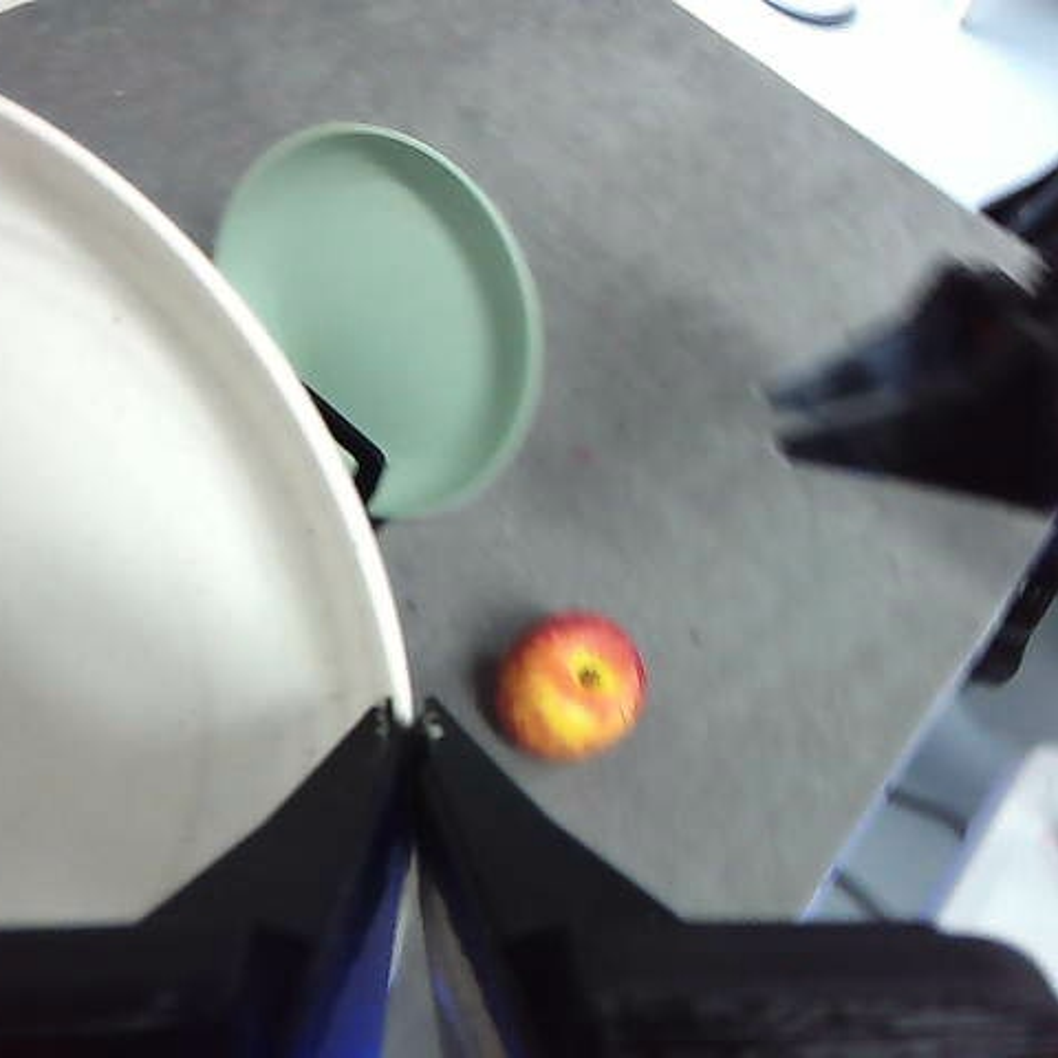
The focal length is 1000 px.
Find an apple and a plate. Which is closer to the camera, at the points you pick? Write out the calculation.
Apple: at (574, 673), depth ≈ 48.5 cm
Plate: at (40, 594), depth ≈ 16.0 cm
Comparison: 16.0 < 48.5
Closer to the camera: plate
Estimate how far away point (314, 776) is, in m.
0.106
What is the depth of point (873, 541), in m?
0.634
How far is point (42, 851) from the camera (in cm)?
16.6
